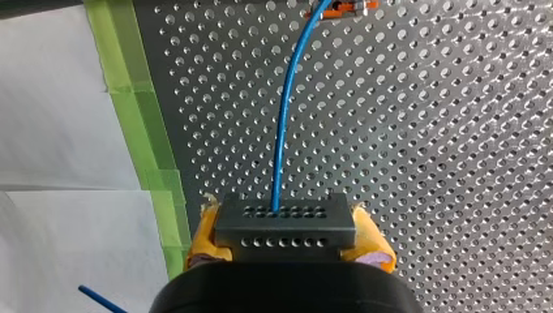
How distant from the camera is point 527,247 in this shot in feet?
1.49

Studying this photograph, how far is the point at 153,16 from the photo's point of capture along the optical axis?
386mm

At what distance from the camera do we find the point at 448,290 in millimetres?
493

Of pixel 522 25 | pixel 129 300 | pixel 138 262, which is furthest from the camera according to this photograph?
pixel 129 300

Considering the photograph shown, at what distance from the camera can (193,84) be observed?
41.1 cm

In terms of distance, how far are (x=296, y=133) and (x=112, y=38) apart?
0.694 ft

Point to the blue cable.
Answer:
[283, 118]

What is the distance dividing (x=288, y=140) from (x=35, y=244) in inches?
15.33

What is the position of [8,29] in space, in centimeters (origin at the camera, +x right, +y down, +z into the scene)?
(-28.1, -14.4, 40.8)

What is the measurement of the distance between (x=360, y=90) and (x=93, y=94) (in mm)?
286

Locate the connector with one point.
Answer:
(284, 215)

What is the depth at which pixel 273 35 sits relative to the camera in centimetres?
38.2

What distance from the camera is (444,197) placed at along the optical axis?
437 mm

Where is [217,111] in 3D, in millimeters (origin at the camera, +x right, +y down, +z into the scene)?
(-66, -60, 421)

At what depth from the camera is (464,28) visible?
0.36 metres

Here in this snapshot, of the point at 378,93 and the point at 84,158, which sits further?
the point at 84,158

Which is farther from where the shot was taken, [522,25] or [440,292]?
[440,292]

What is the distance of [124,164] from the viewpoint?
1.516 ft

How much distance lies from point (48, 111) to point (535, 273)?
1.960 ft
